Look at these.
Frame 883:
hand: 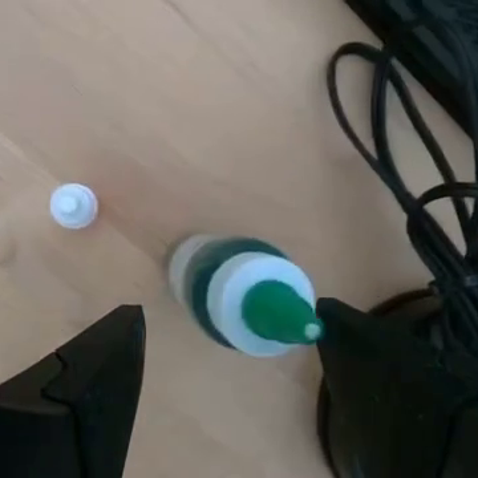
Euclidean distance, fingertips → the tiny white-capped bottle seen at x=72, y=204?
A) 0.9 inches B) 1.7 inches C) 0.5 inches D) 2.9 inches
D)
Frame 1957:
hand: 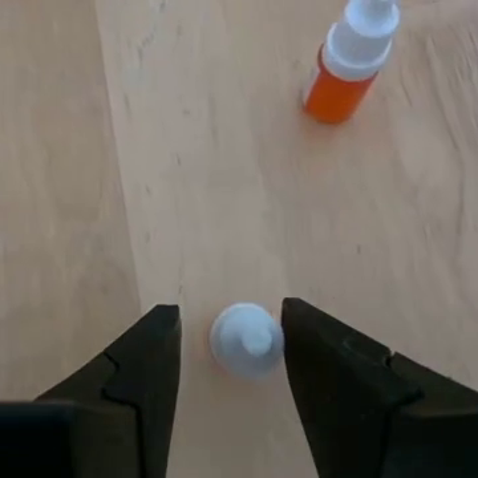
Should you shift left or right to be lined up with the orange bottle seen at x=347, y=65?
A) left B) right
B)
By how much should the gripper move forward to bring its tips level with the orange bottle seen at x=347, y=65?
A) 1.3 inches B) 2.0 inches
A)
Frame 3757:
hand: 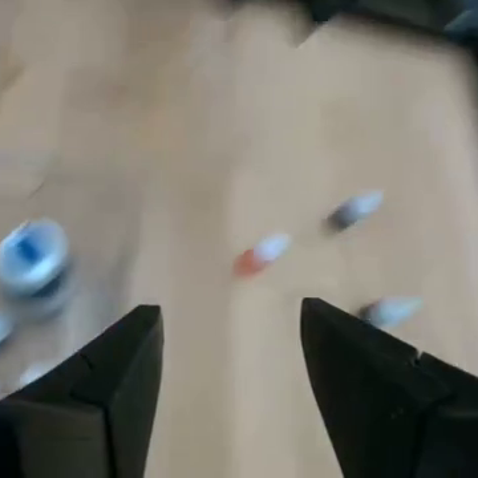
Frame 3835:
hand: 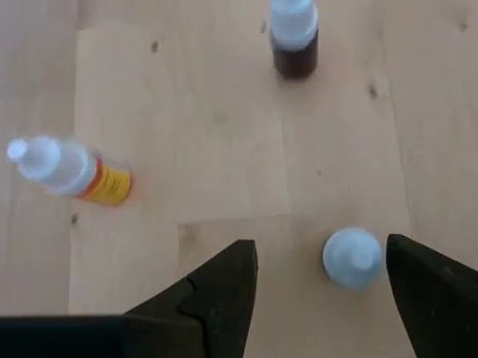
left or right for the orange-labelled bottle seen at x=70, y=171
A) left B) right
A)
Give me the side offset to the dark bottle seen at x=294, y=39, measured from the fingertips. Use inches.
Left by 0.4 inches
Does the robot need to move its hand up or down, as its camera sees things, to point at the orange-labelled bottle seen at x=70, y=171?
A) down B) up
B)
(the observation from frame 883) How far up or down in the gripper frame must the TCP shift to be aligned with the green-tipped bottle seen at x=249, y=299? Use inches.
Up by 0.2 inches
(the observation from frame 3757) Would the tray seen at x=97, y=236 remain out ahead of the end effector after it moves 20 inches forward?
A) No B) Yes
A)
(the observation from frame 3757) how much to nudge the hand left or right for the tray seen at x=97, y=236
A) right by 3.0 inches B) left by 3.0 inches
B)
